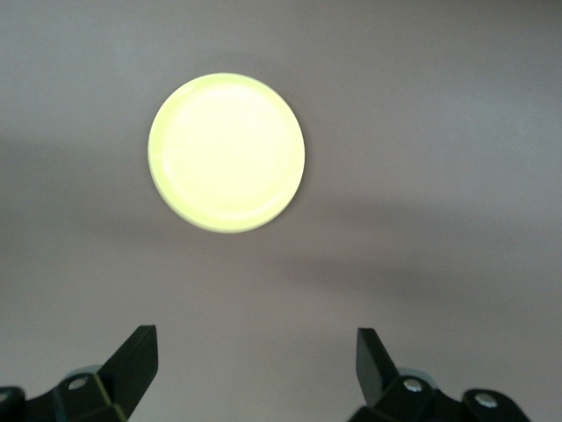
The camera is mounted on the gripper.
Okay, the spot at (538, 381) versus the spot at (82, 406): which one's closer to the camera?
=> The spot at (82, 406) is nearer the lens.
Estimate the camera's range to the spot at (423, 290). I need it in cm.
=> Depth: 45.7 cm.
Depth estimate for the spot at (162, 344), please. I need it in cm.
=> Somewhere near 48.2 cm.
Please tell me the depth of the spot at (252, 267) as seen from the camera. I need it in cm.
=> It's roughly 45.5 cm from the lens.
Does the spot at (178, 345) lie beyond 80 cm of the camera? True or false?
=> false
